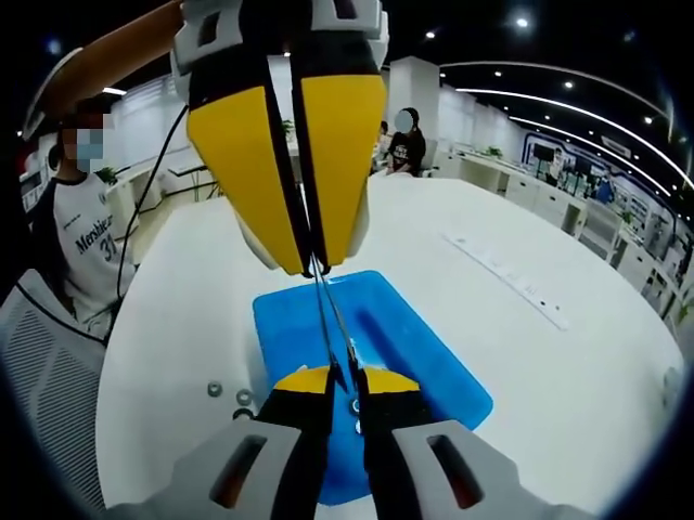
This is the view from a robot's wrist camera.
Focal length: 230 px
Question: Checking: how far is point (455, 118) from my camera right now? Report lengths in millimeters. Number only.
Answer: 3916

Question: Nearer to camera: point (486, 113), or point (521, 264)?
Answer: point (521, 264)

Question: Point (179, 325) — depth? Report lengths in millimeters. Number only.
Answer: 206

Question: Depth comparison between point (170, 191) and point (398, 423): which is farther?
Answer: point (170, 191)

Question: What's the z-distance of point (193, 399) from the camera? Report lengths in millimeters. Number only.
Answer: 140

